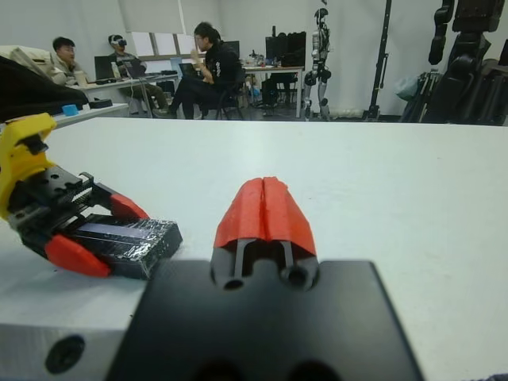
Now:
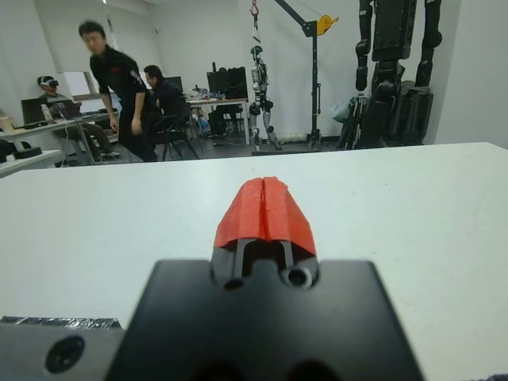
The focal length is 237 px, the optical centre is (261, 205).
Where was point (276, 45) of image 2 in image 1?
[344, 8]
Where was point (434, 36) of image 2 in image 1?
out of view
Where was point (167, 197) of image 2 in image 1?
[214, 150]
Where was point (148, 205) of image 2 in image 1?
[197, 155]
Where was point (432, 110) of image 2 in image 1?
out of view
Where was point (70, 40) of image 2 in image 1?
[139, 1]
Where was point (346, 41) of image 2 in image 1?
[425, 8]
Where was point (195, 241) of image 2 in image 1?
[234, 186]
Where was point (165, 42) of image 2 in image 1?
[228, 3]
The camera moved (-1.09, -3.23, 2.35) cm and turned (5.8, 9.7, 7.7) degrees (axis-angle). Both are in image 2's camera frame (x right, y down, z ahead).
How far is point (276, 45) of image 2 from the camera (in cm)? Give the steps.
In image 1: (344, 8)
Lens distortion: small
Without the rotation = (344, 8) rotated by (-5.8, -9.7, -7.7) degrees = (274, 45)
Shift in x = 274 − 276 = -2 px, too small to triangulate
Estimated depth ≈ 276.9 cm
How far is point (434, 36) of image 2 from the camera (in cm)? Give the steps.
In image 1: out of view, so can't triangulate
Estimated depth ≈ 147.4 cm
